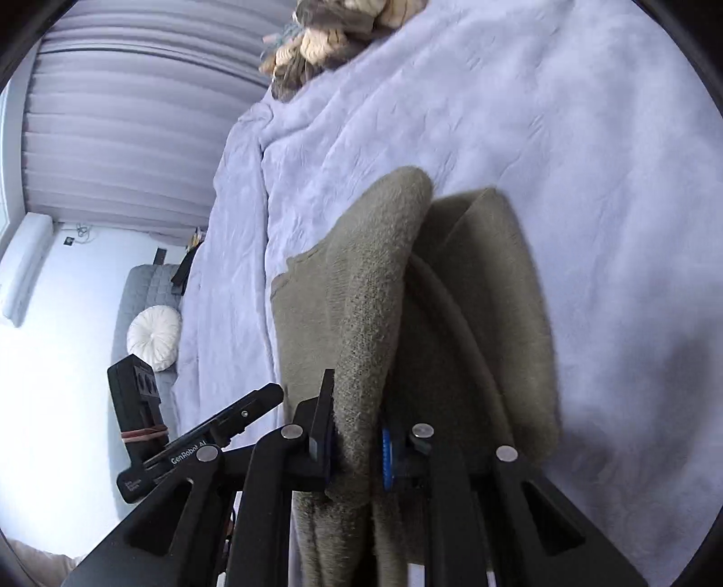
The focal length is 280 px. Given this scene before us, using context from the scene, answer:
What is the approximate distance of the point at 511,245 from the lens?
13.7 cm

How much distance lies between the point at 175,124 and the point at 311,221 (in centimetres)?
156.3

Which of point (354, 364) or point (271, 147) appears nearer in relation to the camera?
point (354, 364)

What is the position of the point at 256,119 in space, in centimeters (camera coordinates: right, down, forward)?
(-34.7, -63.7, 74.2)

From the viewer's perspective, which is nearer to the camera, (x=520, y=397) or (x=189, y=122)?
(x=520, y=397)

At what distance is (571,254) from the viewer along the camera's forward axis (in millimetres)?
113

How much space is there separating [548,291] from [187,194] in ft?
6.779

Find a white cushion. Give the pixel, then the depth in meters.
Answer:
[152,336], 1.046 meters

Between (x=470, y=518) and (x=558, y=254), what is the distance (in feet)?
0.441

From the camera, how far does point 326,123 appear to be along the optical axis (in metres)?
0.338

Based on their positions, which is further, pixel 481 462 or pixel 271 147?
pixel 271 147

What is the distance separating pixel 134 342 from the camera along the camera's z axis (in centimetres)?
100.5

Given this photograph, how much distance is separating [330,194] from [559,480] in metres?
0.337

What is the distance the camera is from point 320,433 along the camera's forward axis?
0.078 meters

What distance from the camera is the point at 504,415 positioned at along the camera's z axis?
0.124 meters

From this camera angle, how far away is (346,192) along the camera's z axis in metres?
0.280

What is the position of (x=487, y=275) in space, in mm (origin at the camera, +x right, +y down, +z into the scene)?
(72, -18, 144)

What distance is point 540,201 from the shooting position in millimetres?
127
